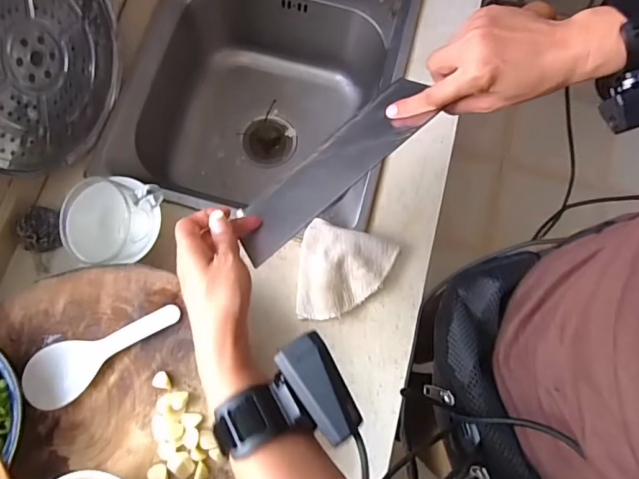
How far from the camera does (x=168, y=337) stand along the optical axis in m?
0.483

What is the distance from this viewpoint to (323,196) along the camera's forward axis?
1.303ft

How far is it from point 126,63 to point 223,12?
224 millimetres

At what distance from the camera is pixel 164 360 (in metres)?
0.481

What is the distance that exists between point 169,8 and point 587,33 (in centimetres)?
59.6

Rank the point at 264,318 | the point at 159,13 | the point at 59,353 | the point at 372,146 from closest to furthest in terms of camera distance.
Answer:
the point at 372,146 → the point at 59,353 → the point at 264,318 → the point at 159,13

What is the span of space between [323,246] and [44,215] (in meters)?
0.373

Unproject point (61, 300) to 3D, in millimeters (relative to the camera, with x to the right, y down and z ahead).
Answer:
(-292, 69, 491)

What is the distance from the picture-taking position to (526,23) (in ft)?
1.156

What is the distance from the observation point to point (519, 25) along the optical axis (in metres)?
0.350

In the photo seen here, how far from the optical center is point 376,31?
2.357ft

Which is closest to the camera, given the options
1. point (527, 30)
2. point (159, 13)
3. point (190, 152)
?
point (527, 30)

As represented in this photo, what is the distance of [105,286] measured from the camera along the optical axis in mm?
496

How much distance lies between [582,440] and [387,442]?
0.880ft

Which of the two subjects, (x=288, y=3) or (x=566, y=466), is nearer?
(x=566, y=466)

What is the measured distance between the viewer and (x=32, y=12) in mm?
485

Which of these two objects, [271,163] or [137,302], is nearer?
[137,302]

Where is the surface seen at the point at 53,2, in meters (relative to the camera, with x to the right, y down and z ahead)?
(-0.322, -0.287, 0.501)

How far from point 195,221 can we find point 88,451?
277 millimetres

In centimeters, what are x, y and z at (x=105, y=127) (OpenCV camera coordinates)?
(-31.4, -16.4, 62.6)

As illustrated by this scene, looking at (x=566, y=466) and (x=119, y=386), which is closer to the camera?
(x=566, y=466)

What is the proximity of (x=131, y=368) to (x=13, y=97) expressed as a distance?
33.9cm

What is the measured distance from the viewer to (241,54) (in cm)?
85.8
